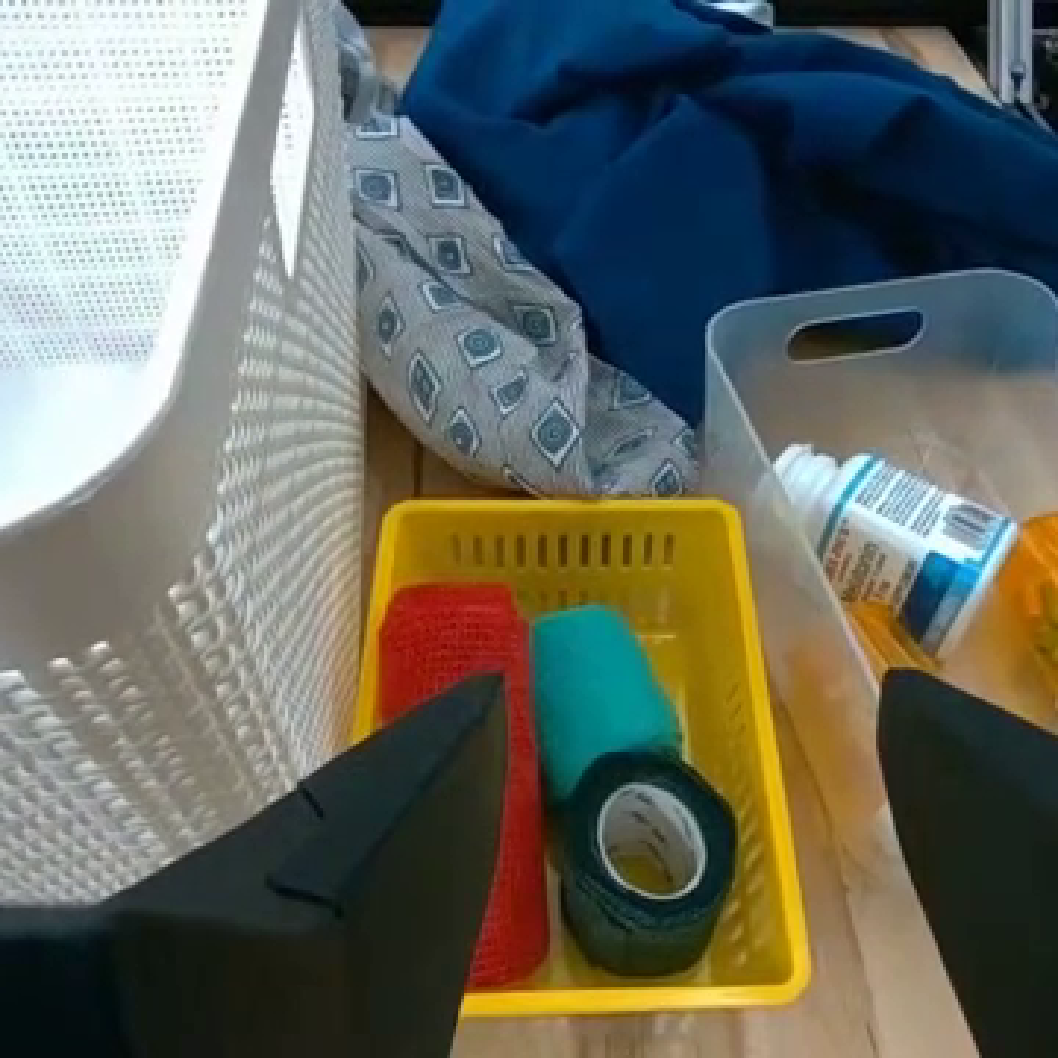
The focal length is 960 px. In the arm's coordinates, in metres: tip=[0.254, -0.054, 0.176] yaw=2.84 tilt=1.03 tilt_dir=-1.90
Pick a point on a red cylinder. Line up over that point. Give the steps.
Red cylinder: at (454, 639)
Spot straight below the gripper: (628, 1014)
Offset right in the picture ~ -0.048 m
Offset up in the picture ~ 0.092 m
Picture right, in the arm's axes = (cos(yaw), sin(yaw)) = (cos(2.84), sin(2.84)) = (-0.955, 0.297)
Picture up, in the arm's axes = (-sin(yaw), cos(yaw)) = (-0.297, -0.955)
Move = offset right * picture right + offset up * picture up = -0.048 * (-0.955, 0.297) + 0.092 * (-0.297, -0.955) = (0.019, -0.102) m
Target = tip + move = (0.254, -0.054) + (0.019, -0.102) = (0.273, -0.156) m
Distance to move = sqrt(0.019**2 + (-0.102)**2) = 0.104 m
Lined up before the move (within 0.02 m)? 0.104 >= 0.02, so no
